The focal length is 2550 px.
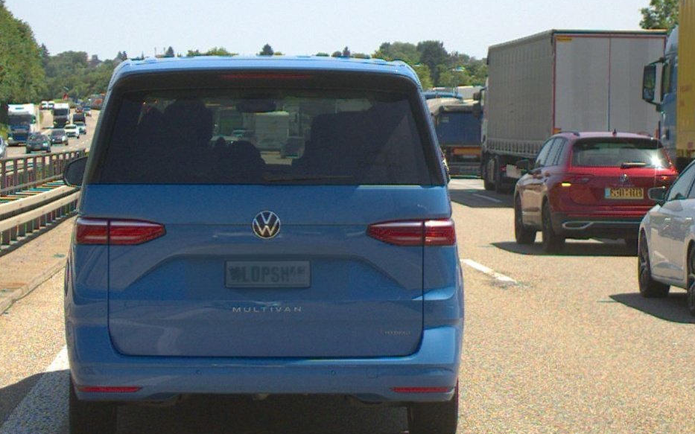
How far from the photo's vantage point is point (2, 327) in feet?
62.8

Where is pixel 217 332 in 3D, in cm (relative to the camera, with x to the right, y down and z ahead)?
(-58, 51, 1136)

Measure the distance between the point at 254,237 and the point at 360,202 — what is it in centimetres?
50

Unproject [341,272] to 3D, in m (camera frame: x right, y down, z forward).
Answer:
(-0.03, 0.25, 11.29)

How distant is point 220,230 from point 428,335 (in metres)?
1.04

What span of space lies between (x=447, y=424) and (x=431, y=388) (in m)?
0.52

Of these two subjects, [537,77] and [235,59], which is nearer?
[235,59]

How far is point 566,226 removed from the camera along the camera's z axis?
34323 mm

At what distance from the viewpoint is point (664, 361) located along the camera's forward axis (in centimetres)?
1715

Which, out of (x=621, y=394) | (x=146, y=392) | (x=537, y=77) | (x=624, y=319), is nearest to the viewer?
(x=146, y=392)

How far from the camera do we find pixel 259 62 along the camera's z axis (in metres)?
11.6

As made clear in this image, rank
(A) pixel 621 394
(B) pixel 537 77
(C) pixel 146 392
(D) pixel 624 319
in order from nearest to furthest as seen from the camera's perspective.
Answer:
(C) pixel 146 392 → (A) pixel 621 394 → (D) pixel 624 319 → (B) pixel 537 77

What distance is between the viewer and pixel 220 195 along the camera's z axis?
37.3 ft

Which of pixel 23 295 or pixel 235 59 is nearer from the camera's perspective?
pixel 235 59

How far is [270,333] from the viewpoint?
11.4m

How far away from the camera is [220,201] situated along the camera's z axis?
11.4 metres

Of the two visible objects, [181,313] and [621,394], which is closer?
[181,313]

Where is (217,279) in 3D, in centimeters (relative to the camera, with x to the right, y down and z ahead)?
(-58, 28, 1139)

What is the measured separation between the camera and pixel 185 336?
11367mm

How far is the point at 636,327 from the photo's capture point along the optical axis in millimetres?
20073

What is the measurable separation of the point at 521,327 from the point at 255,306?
865cm

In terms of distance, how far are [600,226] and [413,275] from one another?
21.9 metres

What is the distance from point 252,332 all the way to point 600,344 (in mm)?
7333
